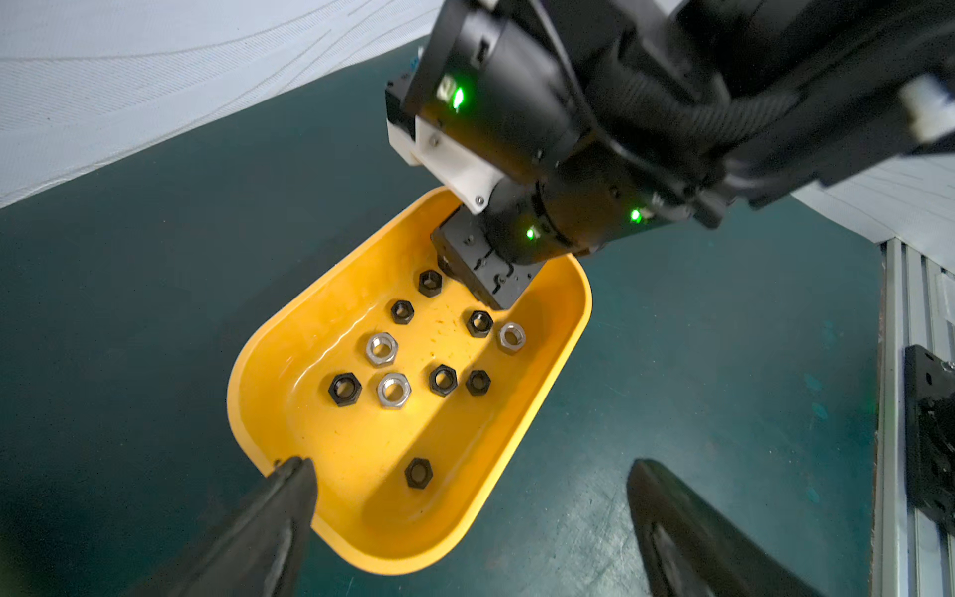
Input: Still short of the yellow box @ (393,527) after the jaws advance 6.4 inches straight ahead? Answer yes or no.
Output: No.
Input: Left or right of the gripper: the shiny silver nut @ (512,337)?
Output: right
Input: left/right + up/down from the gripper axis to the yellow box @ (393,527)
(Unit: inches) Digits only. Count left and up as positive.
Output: 2.1, -5.6
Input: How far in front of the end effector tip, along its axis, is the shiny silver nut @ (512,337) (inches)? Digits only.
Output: 7.4
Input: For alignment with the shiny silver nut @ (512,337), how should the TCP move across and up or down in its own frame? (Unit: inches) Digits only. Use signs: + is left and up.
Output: -1.4, -3.3
